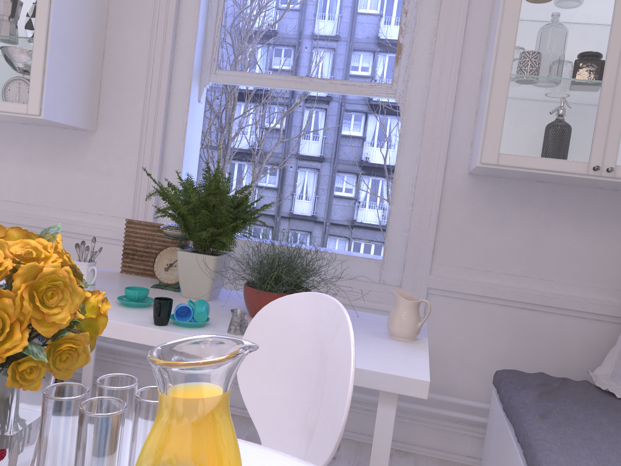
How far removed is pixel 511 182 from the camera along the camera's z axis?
2.29 m

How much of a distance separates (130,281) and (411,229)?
121 cm

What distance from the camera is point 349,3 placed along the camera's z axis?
254 cm

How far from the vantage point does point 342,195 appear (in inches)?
228

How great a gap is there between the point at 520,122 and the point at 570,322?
0.92 meters

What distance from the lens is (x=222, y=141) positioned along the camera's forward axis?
411 cm

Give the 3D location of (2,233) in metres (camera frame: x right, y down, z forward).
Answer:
(-0.38, 0.00, 0.66)

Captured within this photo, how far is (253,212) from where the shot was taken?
7.01 feet

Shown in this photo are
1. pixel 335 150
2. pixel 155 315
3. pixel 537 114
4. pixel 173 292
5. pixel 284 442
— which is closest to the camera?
pixel 284 442

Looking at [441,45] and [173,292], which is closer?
[173,292]

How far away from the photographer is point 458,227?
7.67 ft

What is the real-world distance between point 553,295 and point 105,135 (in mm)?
2202

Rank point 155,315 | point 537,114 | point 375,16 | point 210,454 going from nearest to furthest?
point 210,454 → point 155,315 → point 537,114 → point 375,16

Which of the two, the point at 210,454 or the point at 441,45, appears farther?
the point at 441,45

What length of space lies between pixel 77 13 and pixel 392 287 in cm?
187

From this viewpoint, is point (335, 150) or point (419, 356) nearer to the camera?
point (419, 356)

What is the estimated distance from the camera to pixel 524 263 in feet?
7.51

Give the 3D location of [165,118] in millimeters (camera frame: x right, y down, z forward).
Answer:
(-705, -560, 2620)

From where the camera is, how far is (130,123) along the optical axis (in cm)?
263

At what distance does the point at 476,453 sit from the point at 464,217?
3.36 ft

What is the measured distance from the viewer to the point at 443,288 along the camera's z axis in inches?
92.1

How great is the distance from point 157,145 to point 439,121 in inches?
52.3

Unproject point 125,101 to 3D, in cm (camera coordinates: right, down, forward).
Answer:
(-91, -65, 263)
